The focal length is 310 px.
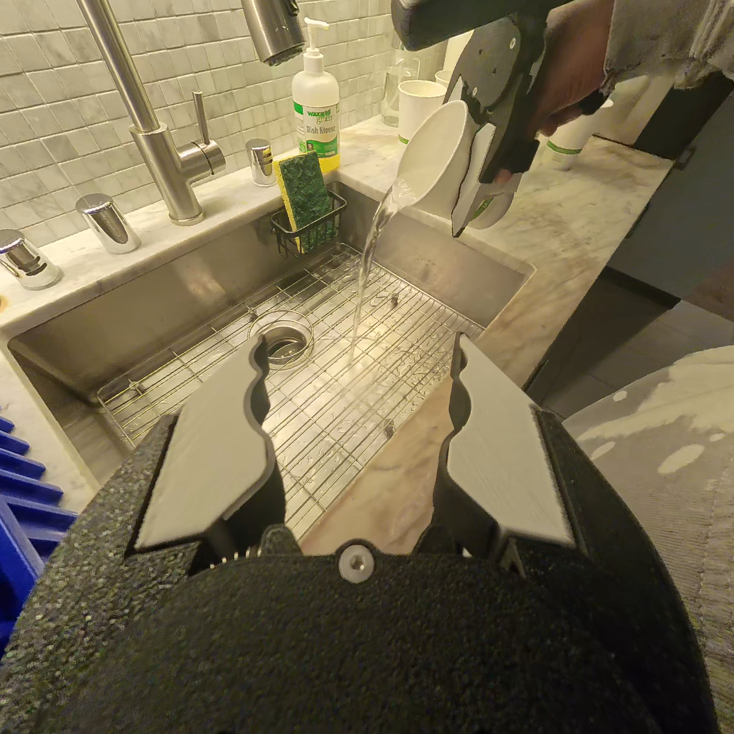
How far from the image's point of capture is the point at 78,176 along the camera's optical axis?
424mm

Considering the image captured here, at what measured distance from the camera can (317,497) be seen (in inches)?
17.01

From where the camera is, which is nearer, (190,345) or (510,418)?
(510,418)

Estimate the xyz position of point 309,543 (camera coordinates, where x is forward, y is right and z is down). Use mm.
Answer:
(251, -47, 143)

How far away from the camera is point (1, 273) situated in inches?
15.79

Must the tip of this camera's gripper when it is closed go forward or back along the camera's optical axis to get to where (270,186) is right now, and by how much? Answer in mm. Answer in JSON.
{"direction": "forward", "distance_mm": 403}

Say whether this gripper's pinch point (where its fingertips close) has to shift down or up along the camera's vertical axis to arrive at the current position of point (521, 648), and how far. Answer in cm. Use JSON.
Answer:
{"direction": "down", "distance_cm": 5.4}

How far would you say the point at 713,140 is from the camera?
123.0cm

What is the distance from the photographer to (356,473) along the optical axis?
17.80 inches

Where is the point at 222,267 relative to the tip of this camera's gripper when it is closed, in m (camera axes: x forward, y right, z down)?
(0.386, -0.253, -0.160)

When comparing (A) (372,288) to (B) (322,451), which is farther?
(A) (372,288)

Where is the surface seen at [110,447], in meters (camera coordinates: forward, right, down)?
(0.432, -0.360, 0.112)

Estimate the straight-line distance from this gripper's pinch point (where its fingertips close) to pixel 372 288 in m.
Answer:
0.542

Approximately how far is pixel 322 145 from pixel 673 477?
0.649 metres

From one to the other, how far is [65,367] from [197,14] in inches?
20.51

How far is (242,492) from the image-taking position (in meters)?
0.067

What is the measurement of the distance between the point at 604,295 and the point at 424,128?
6.312 feet

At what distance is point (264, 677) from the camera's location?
0.040 metres

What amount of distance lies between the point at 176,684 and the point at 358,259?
28.97 inches

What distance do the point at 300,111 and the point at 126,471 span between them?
0.641 metres

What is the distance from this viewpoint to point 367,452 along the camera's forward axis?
1.547 feet

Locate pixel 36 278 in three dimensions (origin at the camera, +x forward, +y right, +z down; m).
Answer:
(0.380, -0.408, -0.109)

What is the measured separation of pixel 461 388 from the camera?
10.3 centimetres

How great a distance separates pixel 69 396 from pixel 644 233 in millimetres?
2253

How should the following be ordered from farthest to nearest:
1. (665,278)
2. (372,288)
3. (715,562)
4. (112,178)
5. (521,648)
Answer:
(665,278) → (372,288) → (112,178) → (715,562) → (521,648)

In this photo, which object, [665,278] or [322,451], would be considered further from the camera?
[665,278]

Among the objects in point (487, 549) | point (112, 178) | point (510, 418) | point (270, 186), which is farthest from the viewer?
point (270, 186)
